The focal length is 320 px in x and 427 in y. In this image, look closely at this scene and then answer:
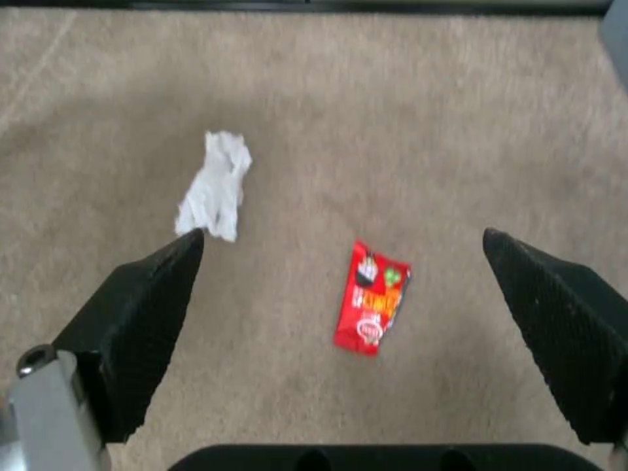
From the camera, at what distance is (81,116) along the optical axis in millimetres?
409

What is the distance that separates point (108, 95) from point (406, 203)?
1.317 ft

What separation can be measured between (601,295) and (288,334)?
9.20 inches

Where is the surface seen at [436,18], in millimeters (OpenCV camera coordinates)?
(182, -243, 471)

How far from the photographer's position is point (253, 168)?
365 millimetres

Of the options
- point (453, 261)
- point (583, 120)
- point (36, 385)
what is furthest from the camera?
point (583, 120)

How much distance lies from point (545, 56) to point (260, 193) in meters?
0.403

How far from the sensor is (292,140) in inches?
14.99

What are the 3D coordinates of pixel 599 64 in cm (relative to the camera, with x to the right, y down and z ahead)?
(37.0, -16.7, 40.9)

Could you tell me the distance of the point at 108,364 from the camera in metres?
0.068

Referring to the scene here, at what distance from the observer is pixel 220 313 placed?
29.3cm

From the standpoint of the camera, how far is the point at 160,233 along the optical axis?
0.335 metres

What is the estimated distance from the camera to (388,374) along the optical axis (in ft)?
0.874

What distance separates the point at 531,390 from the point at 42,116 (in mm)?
592

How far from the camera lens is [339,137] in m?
0.380

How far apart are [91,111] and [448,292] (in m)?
0.461

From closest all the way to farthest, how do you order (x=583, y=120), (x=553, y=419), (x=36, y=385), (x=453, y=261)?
(x=36, y=385)
(x=553, y=419)
(x=453, y=261)
(x=583, y=120)

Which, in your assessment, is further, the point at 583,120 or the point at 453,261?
the point at 583,120

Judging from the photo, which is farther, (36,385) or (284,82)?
(284,82)

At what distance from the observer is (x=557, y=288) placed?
8.3 cm

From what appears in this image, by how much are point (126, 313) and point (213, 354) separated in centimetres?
21.4

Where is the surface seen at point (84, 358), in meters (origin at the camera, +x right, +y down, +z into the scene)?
(-0.049, 0.019, 0.066)

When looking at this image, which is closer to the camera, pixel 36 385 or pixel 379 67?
pixel 36 385
